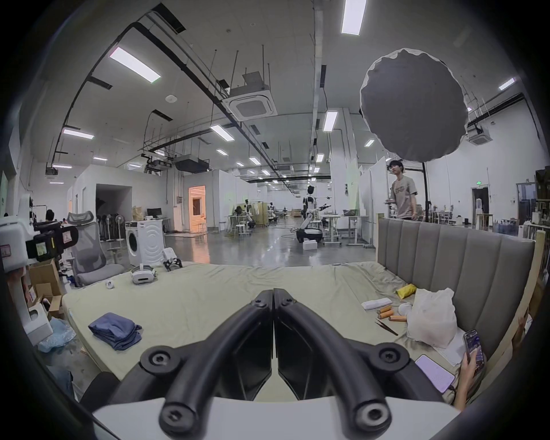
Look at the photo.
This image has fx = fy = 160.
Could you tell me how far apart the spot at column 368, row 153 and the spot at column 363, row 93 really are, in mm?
The estimated distance from the spot at column 363, row 93 to the spot at column 368, row 153 is 7726 millimetres.
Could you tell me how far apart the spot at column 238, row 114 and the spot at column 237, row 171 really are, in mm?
The estimated distance from the spot at column 237, row 171 to the spot at column 238, row 114 is 4808 millimetres.
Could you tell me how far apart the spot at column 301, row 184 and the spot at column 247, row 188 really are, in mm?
The estimated distance from the spot at column 247, row 188 to the spot at column 301, row 184 is 2681 millimetres.
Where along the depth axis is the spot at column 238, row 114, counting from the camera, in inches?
In this image, the depth of the spot at column 238, row 114 is roughly 131.2 inches.
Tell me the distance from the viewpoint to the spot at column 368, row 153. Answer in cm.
The range from the camera to the spot at column 368, row 153 is 685.3 centimetres.
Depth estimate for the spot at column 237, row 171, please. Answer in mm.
Relative to the camera, the spot at column 237, row 171 sits at a depth of 8024 millimetres.
